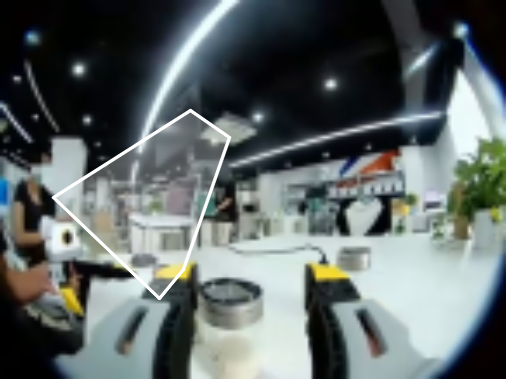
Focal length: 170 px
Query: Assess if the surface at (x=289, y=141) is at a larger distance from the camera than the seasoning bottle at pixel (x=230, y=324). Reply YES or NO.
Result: YES
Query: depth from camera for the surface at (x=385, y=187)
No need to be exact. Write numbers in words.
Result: eleven feet
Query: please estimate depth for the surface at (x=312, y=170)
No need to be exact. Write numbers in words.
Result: eighteen feet
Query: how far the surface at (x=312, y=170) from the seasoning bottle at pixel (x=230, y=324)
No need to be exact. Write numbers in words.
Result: nineteen feet
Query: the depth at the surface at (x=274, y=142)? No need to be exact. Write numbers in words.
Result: fifteen feet
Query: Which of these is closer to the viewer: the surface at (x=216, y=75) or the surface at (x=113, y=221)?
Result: the surface at (x=216, y=75)
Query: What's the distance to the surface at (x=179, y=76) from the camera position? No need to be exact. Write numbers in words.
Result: seven feet
